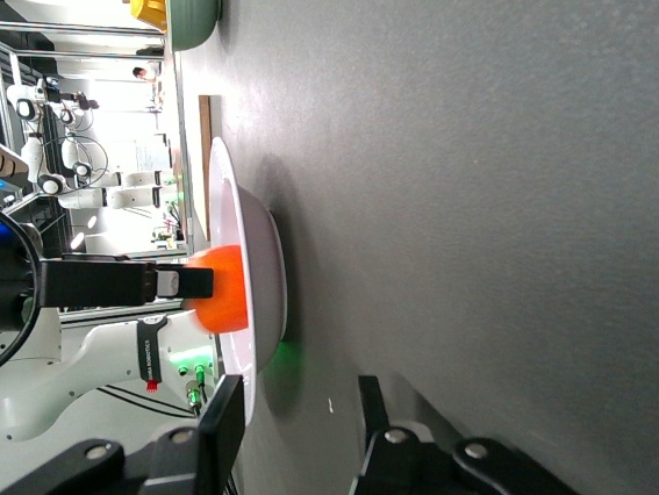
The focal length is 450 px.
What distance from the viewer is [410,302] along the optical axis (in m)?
0.150

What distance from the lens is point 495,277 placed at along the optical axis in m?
0.110

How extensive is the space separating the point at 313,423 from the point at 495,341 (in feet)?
0.613

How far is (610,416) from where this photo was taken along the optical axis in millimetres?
84

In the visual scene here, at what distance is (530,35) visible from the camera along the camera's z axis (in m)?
0.094

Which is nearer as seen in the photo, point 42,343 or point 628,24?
point 628,24

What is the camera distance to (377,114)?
0.162m

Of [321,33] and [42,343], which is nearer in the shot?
[321,33]

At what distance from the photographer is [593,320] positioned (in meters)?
0.086

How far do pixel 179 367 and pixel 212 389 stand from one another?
75 mm

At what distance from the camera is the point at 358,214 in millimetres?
185

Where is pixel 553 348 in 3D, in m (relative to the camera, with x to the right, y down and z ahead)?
(0.047, 0.021, 0.095)

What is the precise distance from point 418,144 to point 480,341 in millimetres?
60

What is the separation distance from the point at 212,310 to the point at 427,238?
0.243 m

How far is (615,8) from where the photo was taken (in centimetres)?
7.6

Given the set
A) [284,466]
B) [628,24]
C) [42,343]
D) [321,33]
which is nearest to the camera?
[628,24]

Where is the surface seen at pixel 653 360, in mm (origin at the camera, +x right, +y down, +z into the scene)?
(54, 19, 76)

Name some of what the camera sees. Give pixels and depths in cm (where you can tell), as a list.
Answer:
- plate (234, 234)
- orange (222, 298): 34.0 cm
